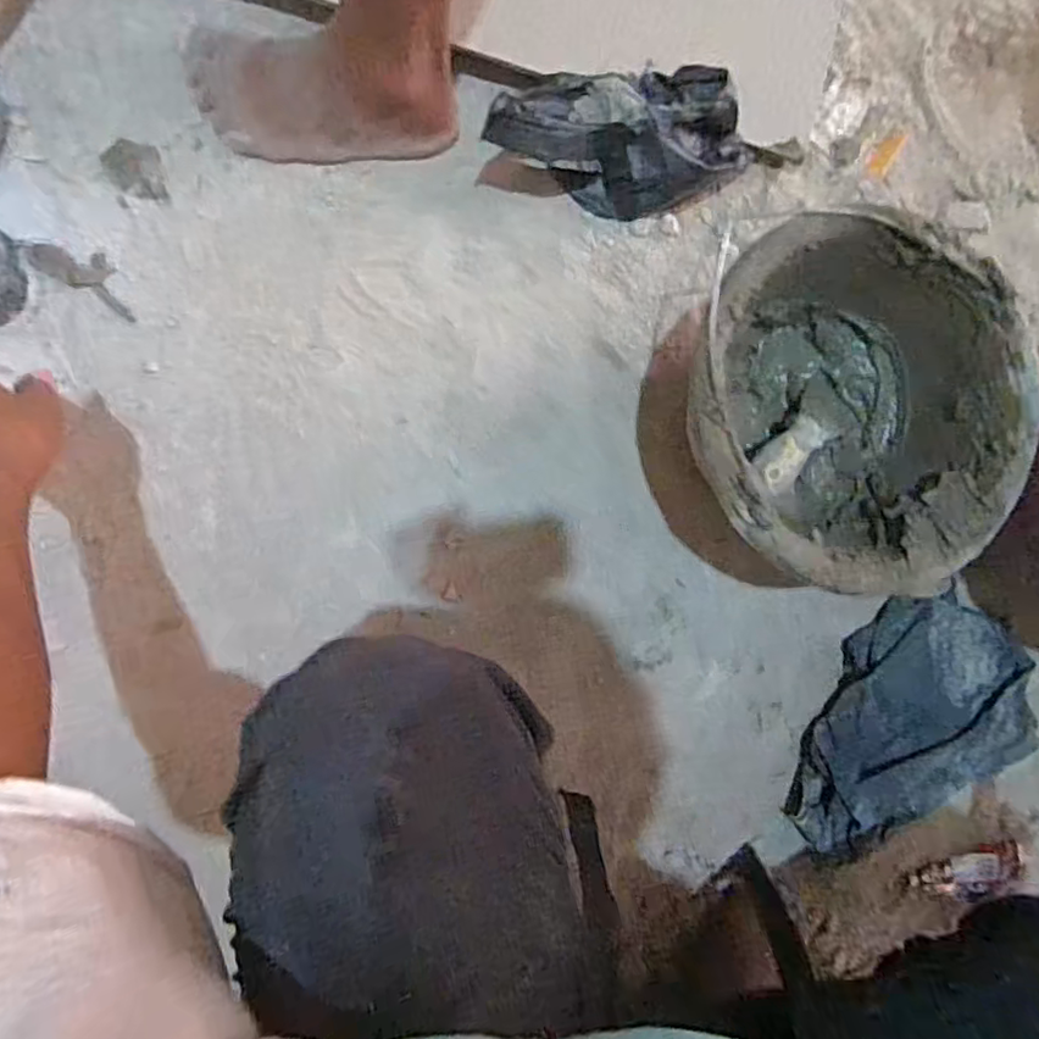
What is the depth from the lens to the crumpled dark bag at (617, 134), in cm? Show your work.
Edges: (481, 139), (738, 122)
Real span parallel to the image plane ≈ 20.9 cm
Span in the image = √((738 - 481)² + (139 - 122)²) = 258 px
Focal length ≈ 710 px
Distance = focal length × real span / span in the image = 710 × 20.9 / 258 = 57.5 cm
